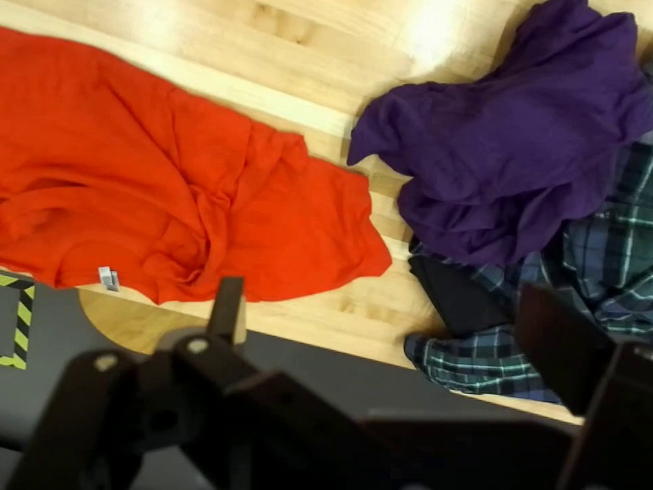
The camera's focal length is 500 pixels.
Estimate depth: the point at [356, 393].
~1948 millimetres
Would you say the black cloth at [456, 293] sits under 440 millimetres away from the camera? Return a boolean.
false
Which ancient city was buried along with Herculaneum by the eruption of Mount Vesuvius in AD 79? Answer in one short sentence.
The city was Pompeii.
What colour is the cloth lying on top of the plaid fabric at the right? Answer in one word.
Purple
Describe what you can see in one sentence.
An orange-red garment, a purple cloth and a plaid cloth lie on a light wooden surface, with dark gripper parts in the foreground.
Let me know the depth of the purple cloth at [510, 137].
~491 millimetres
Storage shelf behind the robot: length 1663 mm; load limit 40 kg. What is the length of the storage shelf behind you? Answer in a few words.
1663 mm
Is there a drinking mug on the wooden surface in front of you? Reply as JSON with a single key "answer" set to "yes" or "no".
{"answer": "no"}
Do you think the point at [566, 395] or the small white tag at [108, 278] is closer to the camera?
the point at [566, 395]
